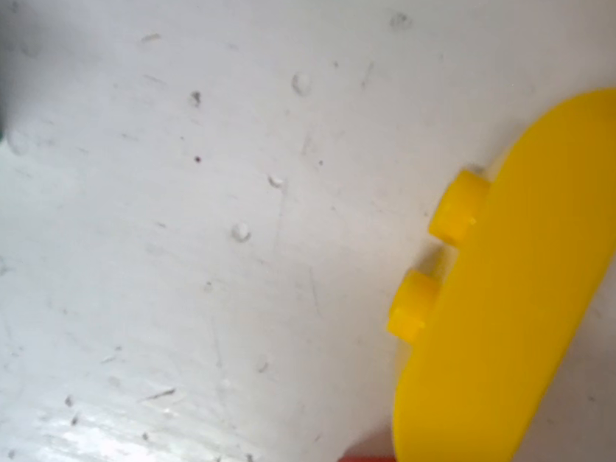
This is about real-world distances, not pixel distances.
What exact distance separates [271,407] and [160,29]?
0.228 feet

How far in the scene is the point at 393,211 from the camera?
3.81 inches

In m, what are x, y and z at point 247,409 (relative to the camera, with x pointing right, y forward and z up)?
(-0.011, 0.101, -0.034)

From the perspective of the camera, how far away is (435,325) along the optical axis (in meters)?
0.06

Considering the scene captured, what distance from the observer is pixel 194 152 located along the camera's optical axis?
103 mm

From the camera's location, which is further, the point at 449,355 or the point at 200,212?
the point at 200,212

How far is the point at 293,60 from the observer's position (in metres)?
0.10

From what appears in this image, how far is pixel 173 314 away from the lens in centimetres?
10.3

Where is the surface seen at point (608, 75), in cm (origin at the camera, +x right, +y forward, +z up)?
(5.8, 9.0, 2.8)

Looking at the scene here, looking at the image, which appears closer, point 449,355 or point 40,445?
point 449,355

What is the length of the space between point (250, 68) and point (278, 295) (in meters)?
0.04

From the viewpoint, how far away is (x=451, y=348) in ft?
0.21

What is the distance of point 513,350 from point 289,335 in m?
0.05

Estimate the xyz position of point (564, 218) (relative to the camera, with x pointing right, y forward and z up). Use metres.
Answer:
(0.034, 0.061, 0.002)

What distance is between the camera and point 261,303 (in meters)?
0.10

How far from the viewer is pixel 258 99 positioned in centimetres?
10.2

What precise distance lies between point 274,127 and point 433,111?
0.100 feet

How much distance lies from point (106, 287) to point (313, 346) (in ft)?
0.13

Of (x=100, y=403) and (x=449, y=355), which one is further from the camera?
(x=100, y=403)

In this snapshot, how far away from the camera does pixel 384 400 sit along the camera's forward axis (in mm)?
96
